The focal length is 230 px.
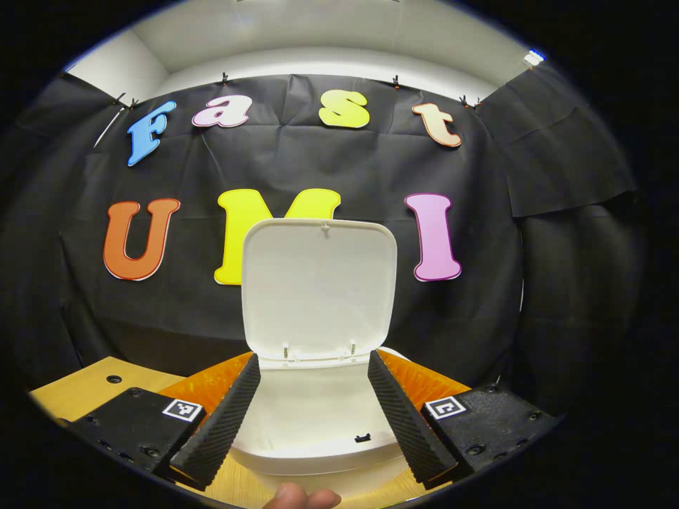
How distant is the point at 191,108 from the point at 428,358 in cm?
129.9

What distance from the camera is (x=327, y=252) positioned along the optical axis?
0.841 feet

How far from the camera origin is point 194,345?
449 millimetres

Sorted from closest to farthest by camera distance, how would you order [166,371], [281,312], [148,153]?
1. [281,312]
2. [166,371]
3. [148,153]

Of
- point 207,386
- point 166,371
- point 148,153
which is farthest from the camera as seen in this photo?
point 148,153

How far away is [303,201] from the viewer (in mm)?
593

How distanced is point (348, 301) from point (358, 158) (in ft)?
1.818

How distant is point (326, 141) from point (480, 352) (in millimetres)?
924

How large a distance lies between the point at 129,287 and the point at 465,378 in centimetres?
112.4

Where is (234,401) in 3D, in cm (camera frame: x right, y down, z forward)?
(-5.0, 8.5, 8.1)

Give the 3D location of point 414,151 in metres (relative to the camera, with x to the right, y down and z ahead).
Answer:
(0.259, -0.390, 0.660)

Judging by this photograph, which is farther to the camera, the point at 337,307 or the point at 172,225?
the point at 172,225

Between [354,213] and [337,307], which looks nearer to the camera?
[337,307]

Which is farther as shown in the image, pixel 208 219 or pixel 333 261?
pixel 208 219

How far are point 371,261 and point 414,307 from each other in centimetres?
42.5

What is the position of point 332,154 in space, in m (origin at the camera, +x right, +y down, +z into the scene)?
(-0.016, -0.347, 0.628)

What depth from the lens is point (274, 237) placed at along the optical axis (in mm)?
243

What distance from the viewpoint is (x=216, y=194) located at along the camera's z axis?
0.548m

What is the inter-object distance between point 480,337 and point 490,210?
1.589ft

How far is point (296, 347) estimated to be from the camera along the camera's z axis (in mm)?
253

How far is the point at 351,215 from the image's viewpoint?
1.996ft

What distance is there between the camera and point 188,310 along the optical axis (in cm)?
47.2

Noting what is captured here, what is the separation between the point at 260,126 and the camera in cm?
58.7
